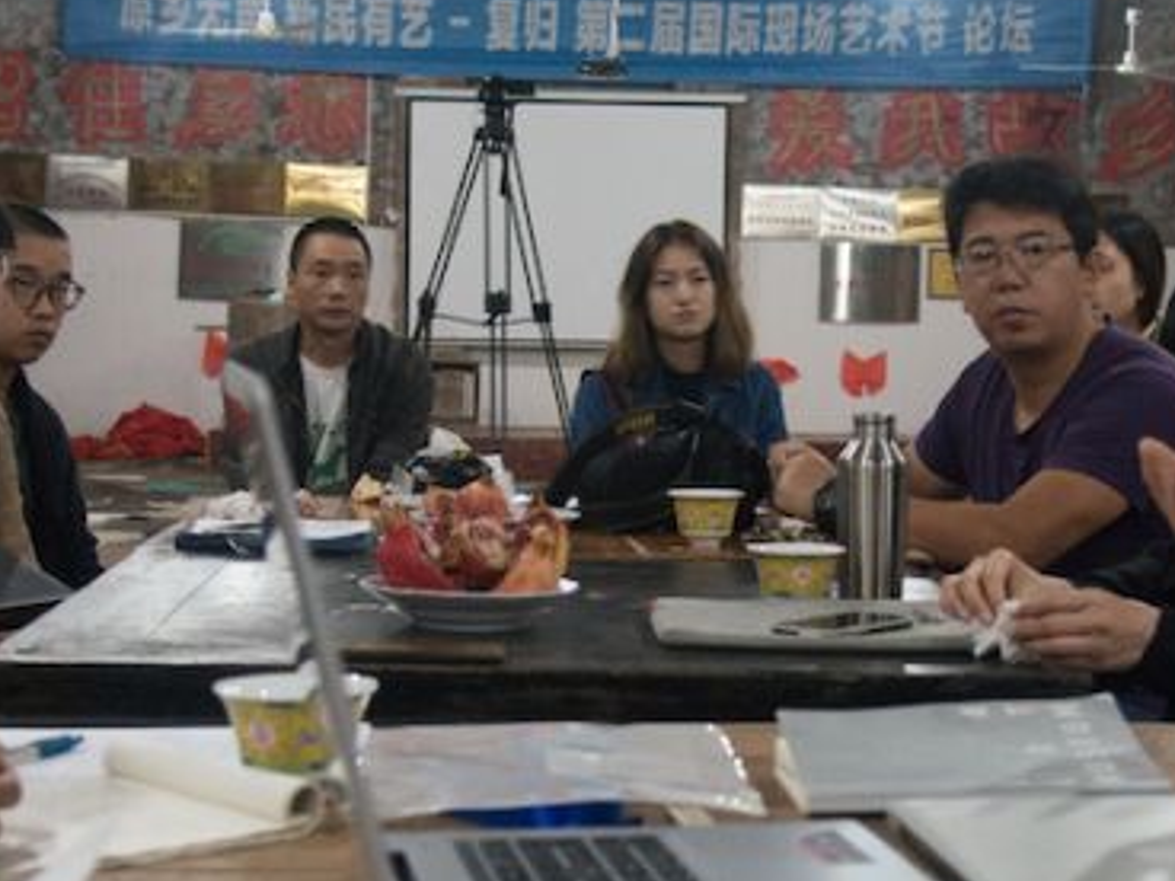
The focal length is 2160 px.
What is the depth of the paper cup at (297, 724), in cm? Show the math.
Edges: (213, 688), (378, 688)
Physical size ≈ 11.7 cm
Apparent size = 378 - 213 = 165 px
Distance from the camera = focal length × physical size / apparent size = 2160 × 11.7 / 165 = 153.2 cm
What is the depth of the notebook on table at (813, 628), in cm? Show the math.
Edges: (648, 622), (979, 628)
Physical size ≈ 37.0 cm
Apparent size = √((979 - 648)² + (628 - 622)²) = 331 px
Distance from the camera = focal length × physical size / apparent size = 2160 × 37.0 / 331 = 241.5 cm
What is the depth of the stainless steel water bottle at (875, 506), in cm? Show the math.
Edges: (870, 412), (870, 602)
Physical size ≈ 24.1 cm
Apparent size = 602 - 412 = 190 px
Distance from the camera = focal length × physical size / apparent size = 2160 × 24.1 / 190 = 274.0 cm
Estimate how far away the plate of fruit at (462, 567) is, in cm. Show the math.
Edges: (373, 552), (571, 552)
Physical size ≈ 23.8 cm
Apparent size = 571 - 373 = 198 px
Distance from the camera = focal length × physical size / apparent size = 2160 × 23.8 / 198 = 259.6 cm
